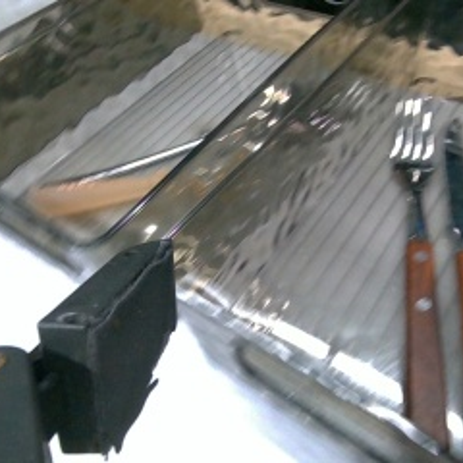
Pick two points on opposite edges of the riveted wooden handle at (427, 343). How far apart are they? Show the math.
Physical size ≈ 1.5 cm
Endpoints: (405, 345), (440, 343)
Apparent size = √((440 − 405)² + (345 − 343)²) = 35 px
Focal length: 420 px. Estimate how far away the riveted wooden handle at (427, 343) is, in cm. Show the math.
Distance = focal length × physical size ÷ apparent size = 420 × 1.5 ÷ 35 = 18.0 cm
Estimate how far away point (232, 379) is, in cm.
18.9
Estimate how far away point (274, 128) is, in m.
0.190
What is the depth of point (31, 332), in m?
0.210
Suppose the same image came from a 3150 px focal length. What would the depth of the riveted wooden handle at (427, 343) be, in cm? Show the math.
Distance = focal length × physical size ÷ apparent size = 3150 × 1.5 ÷ 35 = 135.0 cm
